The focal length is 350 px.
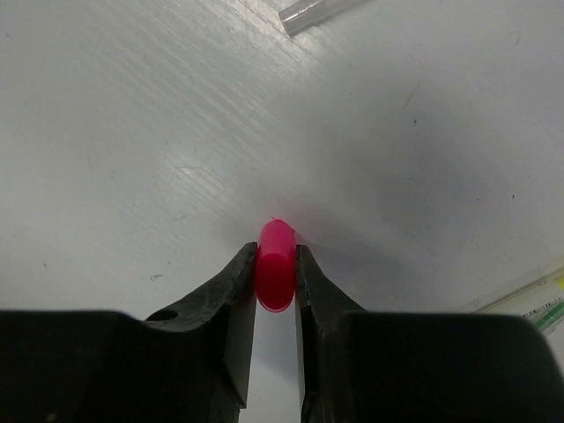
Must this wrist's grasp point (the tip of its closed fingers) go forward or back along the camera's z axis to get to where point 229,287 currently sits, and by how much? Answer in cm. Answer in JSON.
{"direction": "back", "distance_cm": 5.5}

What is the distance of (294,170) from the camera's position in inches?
5.69

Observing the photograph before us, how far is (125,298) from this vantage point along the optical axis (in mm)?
174

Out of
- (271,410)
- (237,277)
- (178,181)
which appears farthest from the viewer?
(271,410)

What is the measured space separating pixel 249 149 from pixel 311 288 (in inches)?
2.81

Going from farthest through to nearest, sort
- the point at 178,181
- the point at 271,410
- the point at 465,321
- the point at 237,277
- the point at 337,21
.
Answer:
the point at 271,410 → the point at 178,181 → the point at 337,21 → the point at 237,277 → the point at 465,321

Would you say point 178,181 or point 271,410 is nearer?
point 178,181

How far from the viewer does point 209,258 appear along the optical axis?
6.38 inches

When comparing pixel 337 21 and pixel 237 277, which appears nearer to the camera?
pixel 237 277

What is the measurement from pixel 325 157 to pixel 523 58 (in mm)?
79

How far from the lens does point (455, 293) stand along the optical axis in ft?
0.51

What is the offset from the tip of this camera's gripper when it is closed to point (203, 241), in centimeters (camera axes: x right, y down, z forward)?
(-3.4, -0.4, 1.0)

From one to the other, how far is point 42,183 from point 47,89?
43 mm

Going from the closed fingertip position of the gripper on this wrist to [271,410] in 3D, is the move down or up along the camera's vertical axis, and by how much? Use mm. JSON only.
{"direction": "down", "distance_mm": 92}

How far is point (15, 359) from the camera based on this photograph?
0.03 metres

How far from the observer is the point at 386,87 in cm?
13.1

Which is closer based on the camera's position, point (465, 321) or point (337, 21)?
point (465, 321)

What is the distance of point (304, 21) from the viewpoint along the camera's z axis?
0.13 meters

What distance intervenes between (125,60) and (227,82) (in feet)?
0.14

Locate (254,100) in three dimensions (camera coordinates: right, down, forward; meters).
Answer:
(-0.014, -0.043, 0.137)

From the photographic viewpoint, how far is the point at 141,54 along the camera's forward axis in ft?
0.44

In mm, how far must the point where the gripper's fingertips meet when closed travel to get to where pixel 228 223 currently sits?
26

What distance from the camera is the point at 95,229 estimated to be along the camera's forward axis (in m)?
0.16

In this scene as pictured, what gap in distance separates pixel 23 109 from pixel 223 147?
8.9 cm

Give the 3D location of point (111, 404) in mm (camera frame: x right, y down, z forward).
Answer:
(-16, 17, 30)

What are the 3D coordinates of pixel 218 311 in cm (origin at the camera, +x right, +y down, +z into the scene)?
(-1.6, 2.3, 7.7)

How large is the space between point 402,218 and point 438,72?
5.9 cm
